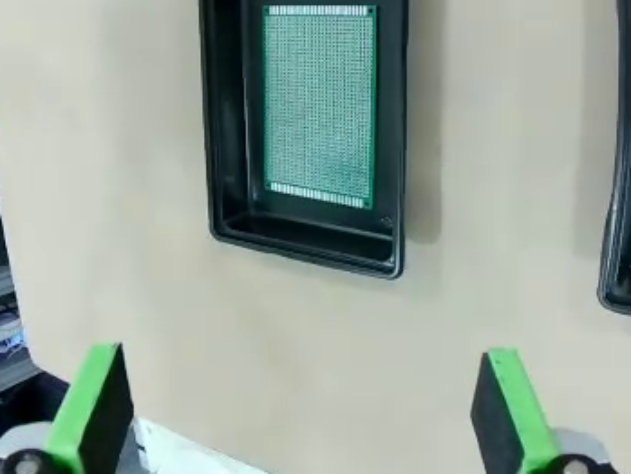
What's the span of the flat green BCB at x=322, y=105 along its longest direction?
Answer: About 0.119 m.
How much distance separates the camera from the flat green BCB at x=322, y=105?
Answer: It's roughly 0.387 m from the lens.
